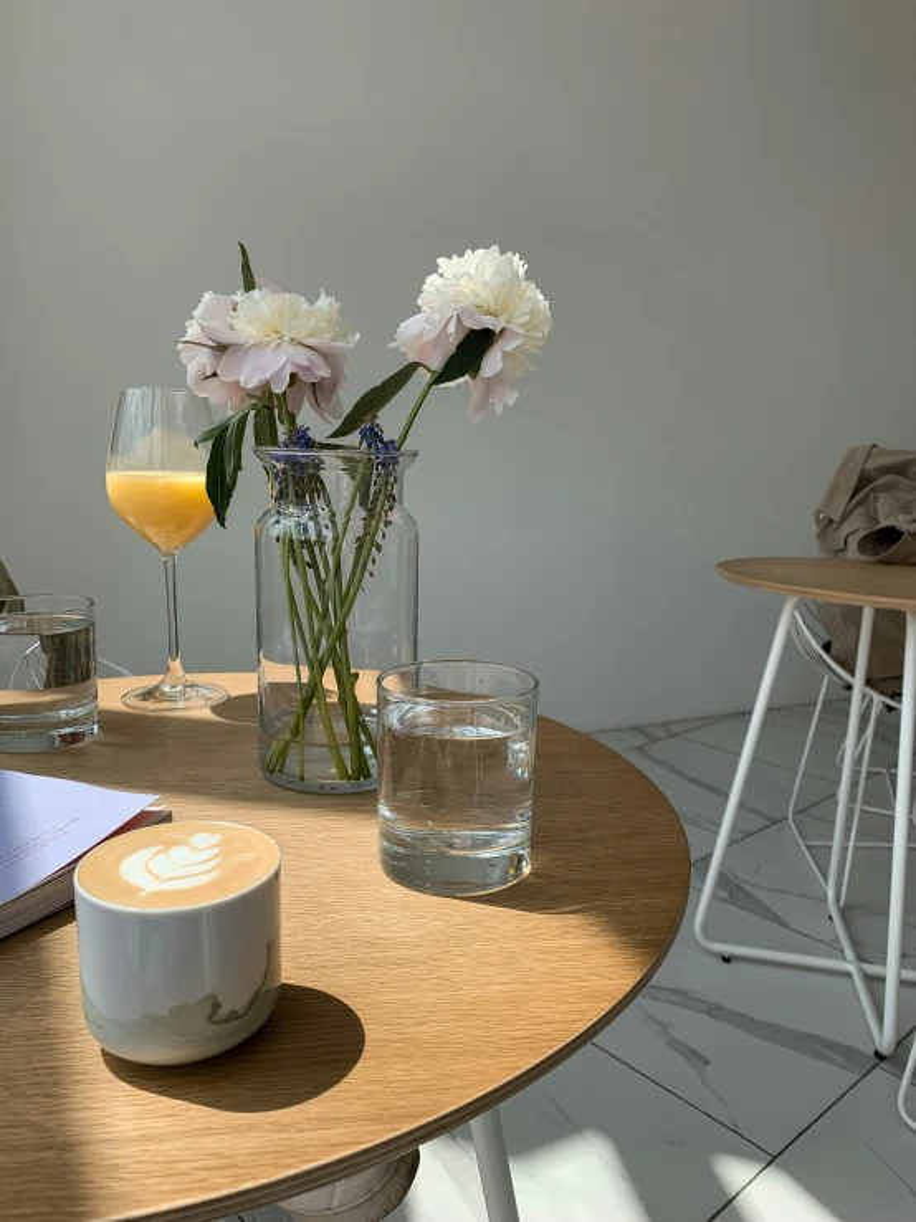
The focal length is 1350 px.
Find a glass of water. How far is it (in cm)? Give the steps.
Pixel: (455, 774)
Endpoints: (453, 893), (458, 662)
Span in pixels = √((458 − 453)² + (893 − 662)²) = 231 px
Real span ≈ 11.0 cm
Depth = focal length × real span ÷ span in pixels = 1350 × 11.0 ÷ 231 = 64.3 cm
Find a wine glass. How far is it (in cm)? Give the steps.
Pixel: (162, 510)
Endpoints: (152, 387), (176, 711)
Span in pixels = √((176 − 152)² + (711 − 387)²) = 325 px
Real span ≈ 21.9 cm
Depth = focal length × real span ÷ span in pixels = 1350 × 21.9 ÷ 325 = 91.0 cm
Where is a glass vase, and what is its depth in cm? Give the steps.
Pixel: (331, 611)
Endpoints: (314, 792), (344, 452)
Span in pixels = √((344 − 314)² + (792 − 452)²) = 341 px
Real span ≈ 18.5 cm
Depth = focal length × real span ÷ span in pixels = 1350 × 18.5 ÷ 341 = 73.2 cm
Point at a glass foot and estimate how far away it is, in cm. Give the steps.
Pixel: (174, 696)
Endpoints: (121, 700), (227, 693)
Span in pixels = √((227 − 121)² + (700 − 693)²) = 106 px
Real span ≈ 7.3 cm
Depth = focal length × real span ÷ span in pixels = 1350 × 7.3 ÷ 106 = 93.0 cm
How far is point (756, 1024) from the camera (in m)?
1.31
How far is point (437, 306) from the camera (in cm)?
67.3
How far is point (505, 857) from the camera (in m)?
0.64
